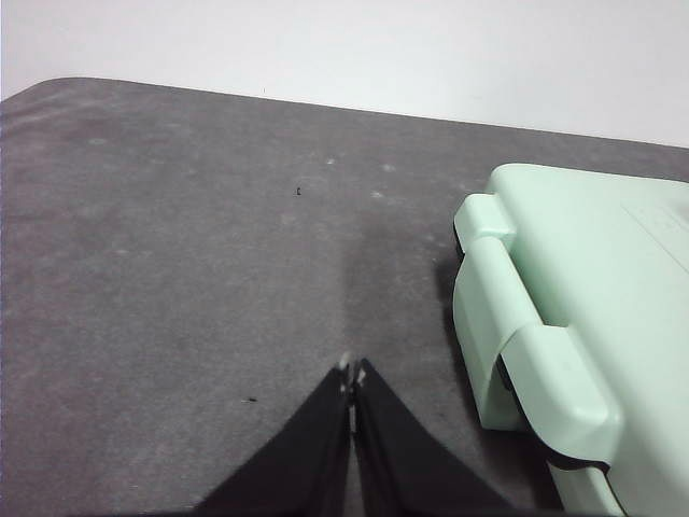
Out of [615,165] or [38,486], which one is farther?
[615,165]

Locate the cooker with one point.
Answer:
(581, 311)

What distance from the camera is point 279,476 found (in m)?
0.07

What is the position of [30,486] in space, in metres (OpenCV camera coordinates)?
(-0.131, 0.093, 0.198)

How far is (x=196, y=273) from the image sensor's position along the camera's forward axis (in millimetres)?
330

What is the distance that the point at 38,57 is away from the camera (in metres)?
0.64

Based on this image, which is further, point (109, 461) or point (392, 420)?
point (109, 461)

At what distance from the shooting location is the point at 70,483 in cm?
20.2

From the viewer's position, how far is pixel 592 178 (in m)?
0.33

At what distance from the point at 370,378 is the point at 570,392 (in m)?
0.11

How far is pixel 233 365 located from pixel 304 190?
0.748ft

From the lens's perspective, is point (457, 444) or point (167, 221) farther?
point (167, 221)

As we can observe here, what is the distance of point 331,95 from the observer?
0.67m

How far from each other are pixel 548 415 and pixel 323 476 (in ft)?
0.42

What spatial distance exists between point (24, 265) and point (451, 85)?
54.7 cm

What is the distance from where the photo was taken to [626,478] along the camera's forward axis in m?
0.17

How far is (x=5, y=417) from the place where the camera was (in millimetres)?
223

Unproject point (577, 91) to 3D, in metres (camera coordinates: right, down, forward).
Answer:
(0.306, -0.229, 0.669)
